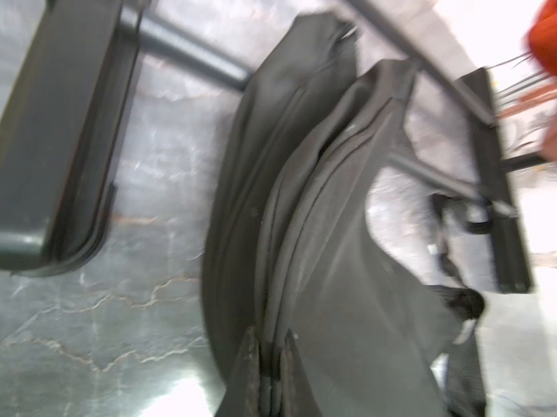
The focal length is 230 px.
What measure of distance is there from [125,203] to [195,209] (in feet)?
0.117

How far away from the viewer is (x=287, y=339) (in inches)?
3.29

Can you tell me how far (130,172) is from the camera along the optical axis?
12.2 cm

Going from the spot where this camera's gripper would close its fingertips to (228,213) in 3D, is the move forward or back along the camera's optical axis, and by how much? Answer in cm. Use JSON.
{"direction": "forward", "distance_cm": 3.5}

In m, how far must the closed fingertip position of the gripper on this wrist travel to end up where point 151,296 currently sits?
0.068

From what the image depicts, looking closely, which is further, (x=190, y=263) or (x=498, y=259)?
(x=498, y=259)

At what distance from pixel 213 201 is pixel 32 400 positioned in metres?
0.110

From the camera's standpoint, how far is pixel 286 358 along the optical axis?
76mm

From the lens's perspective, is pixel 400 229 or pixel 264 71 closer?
pixel 264 71

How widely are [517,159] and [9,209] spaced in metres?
0.569

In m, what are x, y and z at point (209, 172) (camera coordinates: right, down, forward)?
(-0.044, -0.022, 0.147)

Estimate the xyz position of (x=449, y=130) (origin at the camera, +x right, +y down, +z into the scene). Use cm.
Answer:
(27.6, -11.9, 38.8)

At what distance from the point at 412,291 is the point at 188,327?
8.29 inches

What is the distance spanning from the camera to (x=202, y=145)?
147mm

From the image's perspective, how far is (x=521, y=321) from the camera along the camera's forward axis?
423 mm

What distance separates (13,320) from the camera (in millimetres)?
91

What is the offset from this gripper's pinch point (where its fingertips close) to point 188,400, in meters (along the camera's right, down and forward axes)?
(-0.044, 0.046, 0.026)

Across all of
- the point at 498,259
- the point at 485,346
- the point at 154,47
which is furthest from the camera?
the point at 498,259

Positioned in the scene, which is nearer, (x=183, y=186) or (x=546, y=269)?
(x=183, y=186)

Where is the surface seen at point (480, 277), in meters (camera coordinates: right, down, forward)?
(0.296, 0.095, 0.355)

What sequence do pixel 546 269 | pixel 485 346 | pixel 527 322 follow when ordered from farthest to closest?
pixel 546 269, pixel 527 322, pixel 485 346

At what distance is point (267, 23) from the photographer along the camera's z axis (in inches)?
7.75

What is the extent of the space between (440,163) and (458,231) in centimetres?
9.4

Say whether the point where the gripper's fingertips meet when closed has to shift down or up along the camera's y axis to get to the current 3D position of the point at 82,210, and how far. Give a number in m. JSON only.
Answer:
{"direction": "up", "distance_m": 0.049}

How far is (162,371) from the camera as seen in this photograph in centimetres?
11.7

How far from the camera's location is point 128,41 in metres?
0.105
